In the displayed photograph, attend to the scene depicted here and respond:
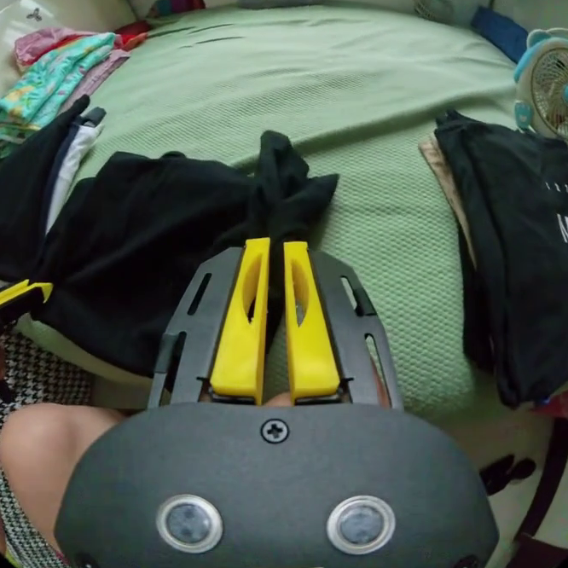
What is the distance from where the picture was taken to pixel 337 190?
0.25m

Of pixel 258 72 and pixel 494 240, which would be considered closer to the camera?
pixel 494 240

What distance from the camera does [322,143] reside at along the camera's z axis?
26.5 cm

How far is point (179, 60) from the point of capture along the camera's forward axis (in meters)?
0.41

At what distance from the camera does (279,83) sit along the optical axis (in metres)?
0.32

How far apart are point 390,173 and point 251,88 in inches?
11.39

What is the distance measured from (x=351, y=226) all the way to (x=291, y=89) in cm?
27.9

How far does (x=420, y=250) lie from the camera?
225 mm

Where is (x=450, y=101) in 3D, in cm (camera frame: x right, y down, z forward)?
(27.9, -28.6, 25.6)

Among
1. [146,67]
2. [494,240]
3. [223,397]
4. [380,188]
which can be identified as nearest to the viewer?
[223,397]

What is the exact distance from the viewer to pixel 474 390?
0.608ft

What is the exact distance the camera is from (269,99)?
0.31 m

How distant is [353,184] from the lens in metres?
0.25

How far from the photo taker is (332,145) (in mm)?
266

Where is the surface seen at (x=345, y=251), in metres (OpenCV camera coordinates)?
(0.063, -0.032, 0.234)

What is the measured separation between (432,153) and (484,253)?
15.5cm

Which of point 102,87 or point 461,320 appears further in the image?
point 102,87

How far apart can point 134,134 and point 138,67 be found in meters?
0.45

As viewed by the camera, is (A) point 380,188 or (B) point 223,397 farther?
(A) point 380,188

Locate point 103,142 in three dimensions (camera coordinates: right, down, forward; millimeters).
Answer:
(-338, -248, 312)

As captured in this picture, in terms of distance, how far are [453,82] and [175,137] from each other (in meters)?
0.56

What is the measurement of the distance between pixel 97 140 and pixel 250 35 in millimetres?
529

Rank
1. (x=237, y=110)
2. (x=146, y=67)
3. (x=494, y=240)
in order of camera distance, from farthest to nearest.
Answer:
(x=146, y=67) > (x=237, y=110) > (x=494, y=240)
